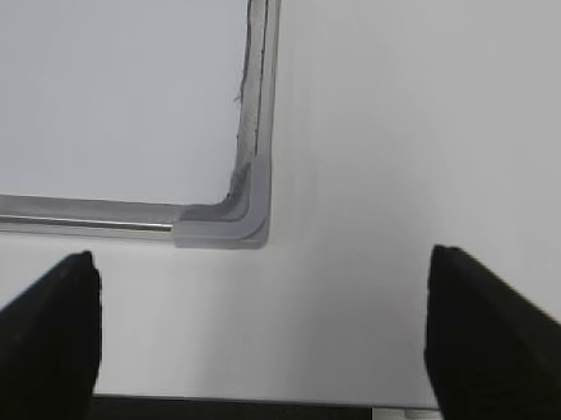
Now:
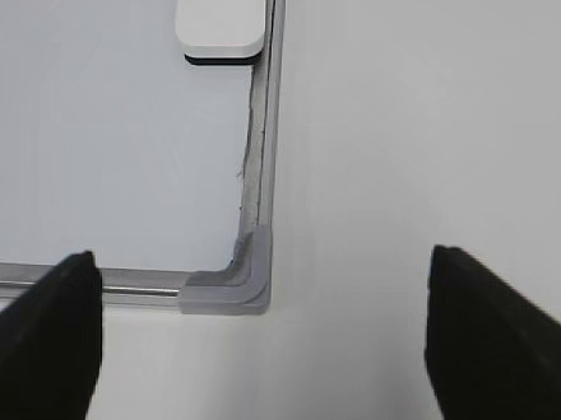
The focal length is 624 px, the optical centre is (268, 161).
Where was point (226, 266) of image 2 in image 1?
[222, 199]
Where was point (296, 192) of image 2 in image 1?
[297, 119]
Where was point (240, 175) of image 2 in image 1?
[237, 99]
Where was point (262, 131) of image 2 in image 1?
[260, 51]
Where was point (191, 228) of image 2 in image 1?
[186, 158]
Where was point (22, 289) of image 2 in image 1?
[9, 221]
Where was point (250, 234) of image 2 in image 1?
[248, 165]
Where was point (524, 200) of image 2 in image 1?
[540, 128]
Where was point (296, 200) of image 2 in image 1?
[297, 127]
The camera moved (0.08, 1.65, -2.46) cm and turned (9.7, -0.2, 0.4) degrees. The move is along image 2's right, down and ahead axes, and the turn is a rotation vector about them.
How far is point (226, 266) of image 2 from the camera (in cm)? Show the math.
In image 1: (222, 199)
Lens distortion: small
With the camera's turn undone = (222, 199) rotated by (-9.7, 0.2, -0.4) degrees = (224, 307)
Shift in y = 307 - 266 = 41 px
Pixels from centre = 307 - 161 = 146 px
Depth = (focal length · move down - pixels from centre · move ahead) / shift = (624 · 1.65 - 146 · (-2.46)) / 41 = (1029.6 - (-359.16)) / 41 = 1388.76 / 41 = 33.9 cm
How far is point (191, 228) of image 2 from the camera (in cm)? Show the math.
In image 1: (186, 158)
Lens distortion: small
With the camera's turn undone = (186, 158) rotated by (-9.7, 0.2, -0.4) degrees = (187, 265)
Shift in y = 265 - 228 = 37 px
Pixels from centre = 265 - 161 = 104 px
Depth = (focal length · move down - pixels from centre · move ahead) / shift = (624 · 1.65 - 104 · (-2.46)) / 37 = (1029.6 - (-255.84)) / 37 = 1285.44 / 37 = 34.7 cm
